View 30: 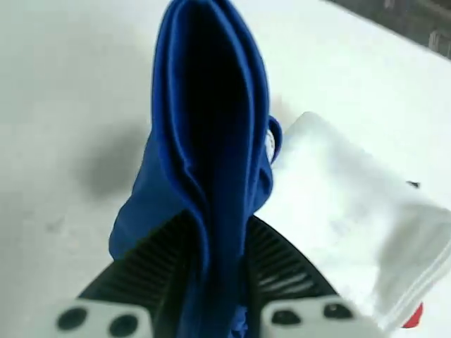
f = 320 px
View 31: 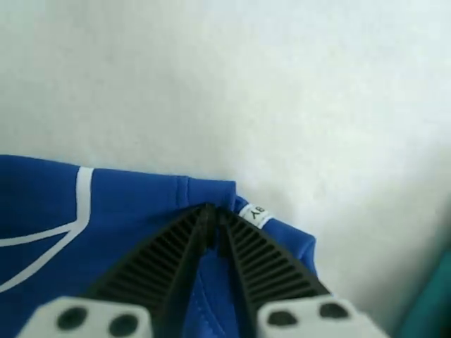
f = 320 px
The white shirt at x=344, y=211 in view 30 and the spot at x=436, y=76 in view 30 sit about 22.6 cm from each other.
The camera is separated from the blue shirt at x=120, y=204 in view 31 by 12.0 cm.
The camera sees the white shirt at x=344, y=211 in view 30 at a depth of 24.2 cm.
